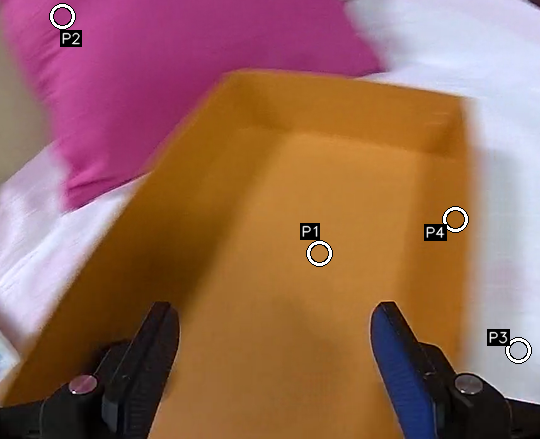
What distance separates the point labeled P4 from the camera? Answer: approximately 20.7 cm
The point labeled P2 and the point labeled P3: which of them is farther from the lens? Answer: the point labeled P2
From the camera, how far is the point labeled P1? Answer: approximately 25.0 cm
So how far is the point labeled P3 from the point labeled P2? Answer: approximately 41.3 cm
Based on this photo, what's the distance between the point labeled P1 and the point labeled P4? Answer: approximately 9.0 cm
